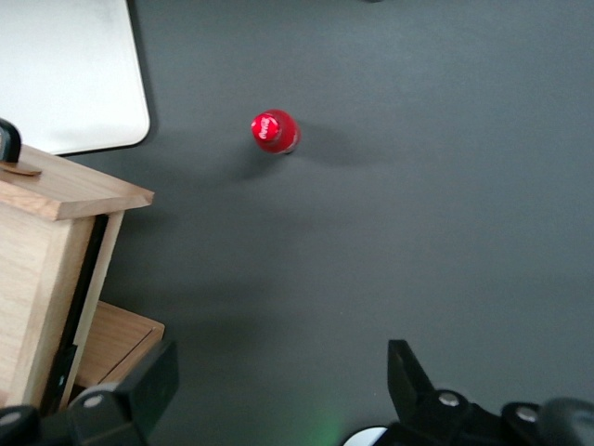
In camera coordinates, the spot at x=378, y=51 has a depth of 51 cm.
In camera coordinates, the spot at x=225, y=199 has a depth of 55 cm.
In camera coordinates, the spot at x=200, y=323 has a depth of 59 cm.
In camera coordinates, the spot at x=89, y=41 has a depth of 51 cm.
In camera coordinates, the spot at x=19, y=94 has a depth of 53 cm.
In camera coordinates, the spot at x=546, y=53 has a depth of 50 cm.
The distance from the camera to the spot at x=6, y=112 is 53 cm.
